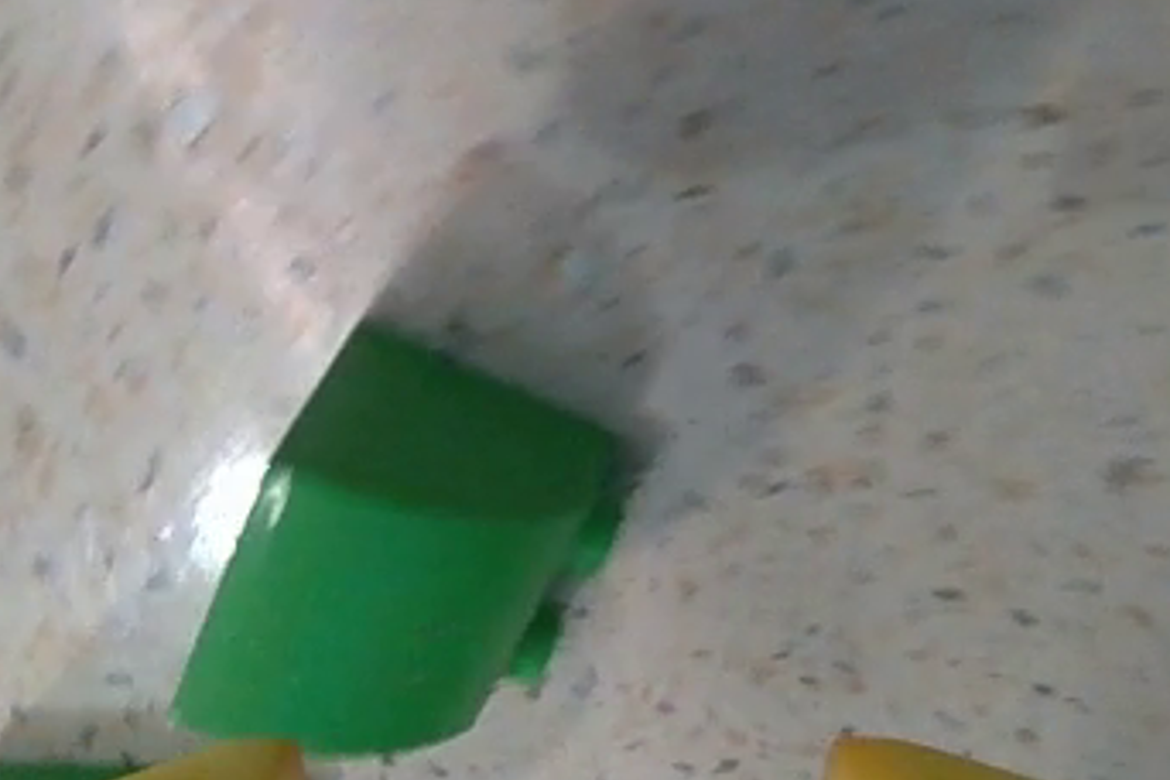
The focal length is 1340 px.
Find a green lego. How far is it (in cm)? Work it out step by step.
Pixel: (401, 590)
Opposite edges: (326, 758), (497, 377)
Size in the image = √((497 − 326)² + (758 − 377)²) = 418 px
Physical size ≈ 4.1 cm
Depth = focal length × physical size ÷ size in the image = 1340 × 4.1 ÷ 418 = 13.1 cm
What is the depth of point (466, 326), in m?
0.140
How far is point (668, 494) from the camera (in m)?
0.145
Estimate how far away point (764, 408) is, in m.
0.140
